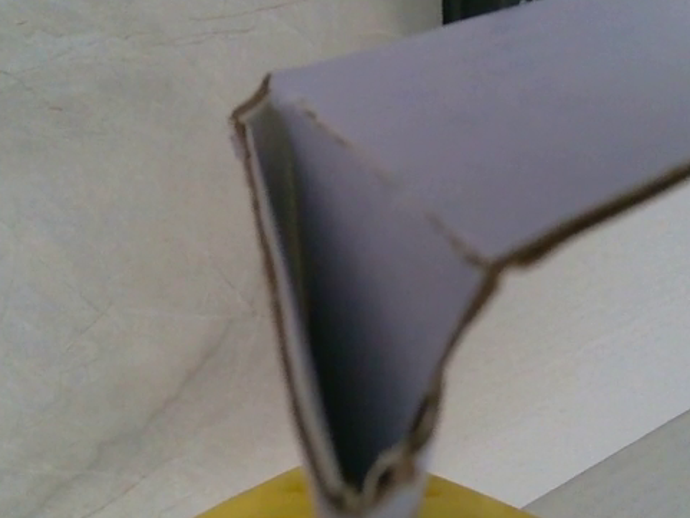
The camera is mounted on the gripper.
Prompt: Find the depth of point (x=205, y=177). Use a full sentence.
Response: Seen from the camera, point (x=205, y=177) lies at a depth of 0.213 m.

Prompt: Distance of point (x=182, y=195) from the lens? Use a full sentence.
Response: The distance from the camera to point (x=182, y=195) is 0.209 m.

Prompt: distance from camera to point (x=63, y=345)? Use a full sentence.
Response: Relative to the camera, point (x=63, y=345) sits at a depth of 0.192 m.

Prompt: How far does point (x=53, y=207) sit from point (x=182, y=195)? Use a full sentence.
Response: The 3D distance between point (x=182, y=195) and point (x=53, y=207) comes to 0.043 m.

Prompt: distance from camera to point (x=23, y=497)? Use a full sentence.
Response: The depth of point (x=23, y=497) is 0.184 m.

